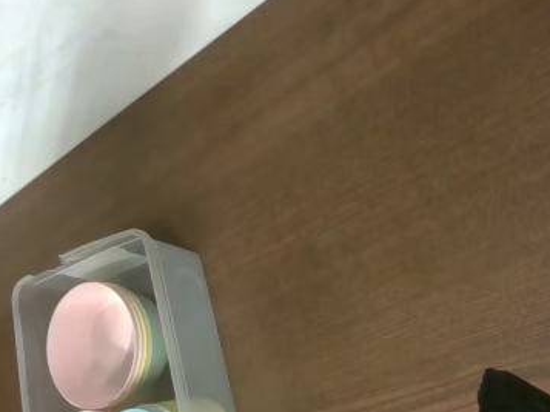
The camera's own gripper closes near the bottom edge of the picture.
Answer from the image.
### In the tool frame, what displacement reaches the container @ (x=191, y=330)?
left 2.2 centimetres; down 20.4 centimetres; forward 29.1 centimetres

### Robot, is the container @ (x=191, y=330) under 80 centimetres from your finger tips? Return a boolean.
true

